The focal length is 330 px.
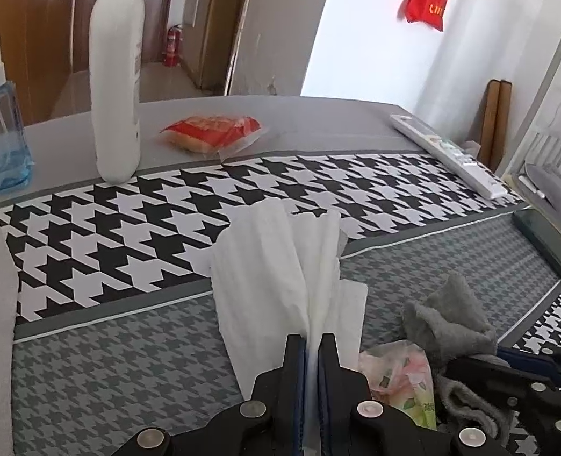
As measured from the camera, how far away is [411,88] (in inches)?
59.20

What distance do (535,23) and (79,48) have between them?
398.8 cm

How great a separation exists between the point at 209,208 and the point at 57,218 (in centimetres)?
11.3

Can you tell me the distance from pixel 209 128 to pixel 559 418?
30.9cm

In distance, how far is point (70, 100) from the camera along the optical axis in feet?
7.028

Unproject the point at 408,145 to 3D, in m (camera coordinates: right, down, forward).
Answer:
(0.165, -0.110, 0.401)

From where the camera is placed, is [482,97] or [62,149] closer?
[62,149]

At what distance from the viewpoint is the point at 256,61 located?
1.598 meters

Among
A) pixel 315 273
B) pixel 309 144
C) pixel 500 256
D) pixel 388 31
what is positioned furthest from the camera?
pixel 388 31

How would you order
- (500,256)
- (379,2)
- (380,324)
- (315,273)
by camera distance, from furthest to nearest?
(379,2) → (500,256) → (380,324) → (315,273)

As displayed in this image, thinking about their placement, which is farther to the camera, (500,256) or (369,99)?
(369,99)

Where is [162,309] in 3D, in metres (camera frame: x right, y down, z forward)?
(-0.062, 0.041, 0.162)

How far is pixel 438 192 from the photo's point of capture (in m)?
0.319

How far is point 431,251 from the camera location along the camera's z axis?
0.239 meters

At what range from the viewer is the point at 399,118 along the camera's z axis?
0.435 metres

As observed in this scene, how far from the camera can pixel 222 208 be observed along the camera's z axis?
23.2 centimetres

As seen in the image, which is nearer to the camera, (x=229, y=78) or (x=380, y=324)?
(x=380, y=324)

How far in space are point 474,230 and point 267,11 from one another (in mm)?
1608

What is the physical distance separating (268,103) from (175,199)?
23.5 cm

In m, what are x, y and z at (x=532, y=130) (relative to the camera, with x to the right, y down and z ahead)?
(1.039, -0.442, 1.053)

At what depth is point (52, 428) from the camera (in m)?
0.100

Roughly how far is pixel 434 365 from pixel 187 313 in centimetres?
12.8

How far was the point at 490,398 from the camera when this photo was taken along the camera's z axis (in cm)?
11.1
